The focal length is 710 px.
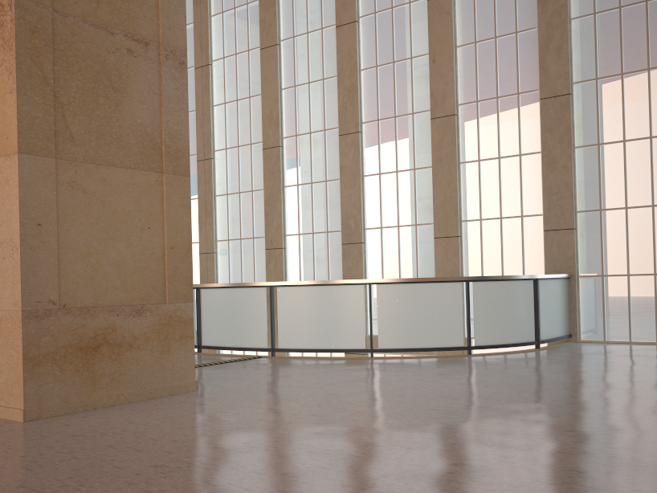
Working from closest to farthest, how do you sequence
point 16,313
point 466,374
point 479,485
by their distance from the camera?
point 479,485, point 16,313, point 466,374

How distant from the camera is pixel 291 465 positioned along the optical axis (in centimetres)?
661

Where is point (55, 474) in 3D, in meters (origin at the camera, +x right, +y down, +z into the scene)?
(-2.54, 2.11, 6.48)

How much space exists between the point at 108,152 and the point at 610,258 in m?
13.0

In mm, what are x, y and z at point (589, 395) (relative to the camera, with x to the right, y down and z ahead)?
(3737, 2132, 10132)

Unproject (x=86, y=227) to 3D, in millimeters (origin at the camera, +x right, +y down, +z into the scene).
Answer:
(-3457, -268, 10117)

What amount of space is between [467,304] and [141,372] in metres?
7.89

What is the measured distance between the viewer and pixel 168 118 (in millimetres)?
11437

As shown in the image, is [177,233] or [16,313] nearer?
[16,313]

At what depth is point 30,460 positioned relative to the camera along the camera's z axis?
7036mm

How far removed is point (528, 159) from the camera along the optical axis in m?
19.4

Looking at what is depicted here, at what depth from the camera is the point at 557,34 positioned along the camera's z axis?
62.2 feet

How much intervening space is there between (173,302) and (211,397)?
5.48 feet

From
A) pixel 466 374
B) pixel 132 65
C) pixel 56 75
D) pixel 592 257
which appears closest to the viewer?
pixel 56 75

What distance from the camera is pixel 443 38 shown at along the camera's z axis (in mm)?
20917

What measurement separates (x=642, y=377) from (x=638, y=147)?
7999 millimetres

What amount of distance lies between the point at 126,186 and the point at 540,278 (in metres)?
10.3

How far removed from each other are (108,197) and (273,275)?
14.3 meters

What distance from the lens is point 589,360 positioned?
14426 mm

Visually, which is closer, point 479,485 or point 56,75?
point 479,485

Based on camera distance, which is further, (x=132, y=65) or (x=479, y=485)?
(x=132, y=65)

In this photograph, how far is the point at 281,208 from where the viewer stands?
2440 centimetres

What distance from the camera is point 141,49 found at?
36.5 ft
